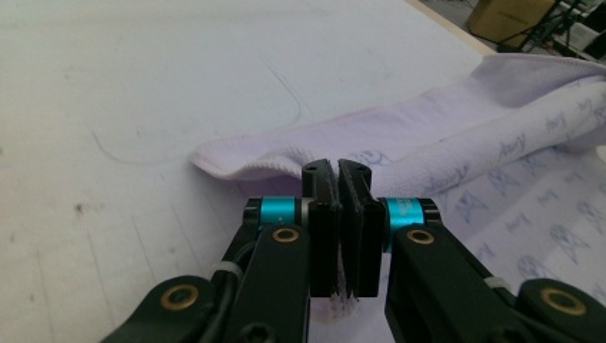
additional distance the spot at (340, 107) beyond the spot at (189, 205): 9.4 centimeters.
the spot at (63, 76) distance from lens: 20.8 centimeters.
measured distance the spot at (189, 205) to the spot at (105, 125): 7.9 centimeters.
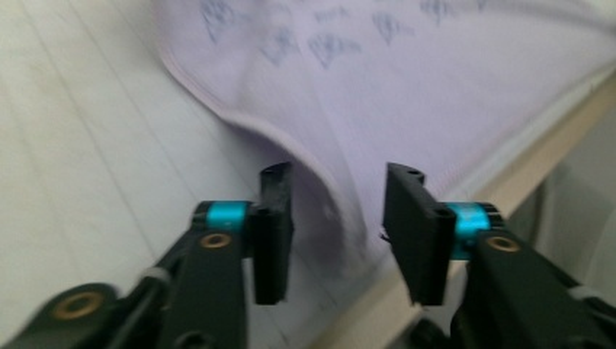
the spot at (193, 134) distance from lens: 13.3 centimeters.
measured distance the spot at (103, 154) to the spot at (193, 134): 3.4 centimeters.
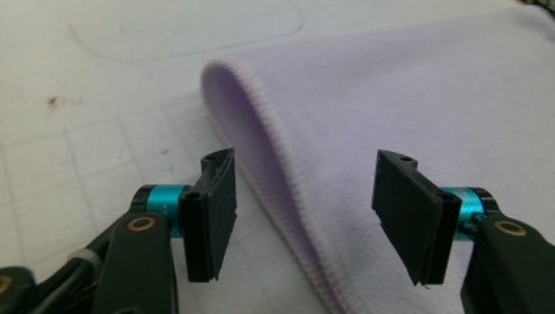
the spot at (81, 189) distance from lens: 10.0 centimeters.
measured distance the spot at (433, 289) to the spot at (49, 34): 20.0 centimeters.
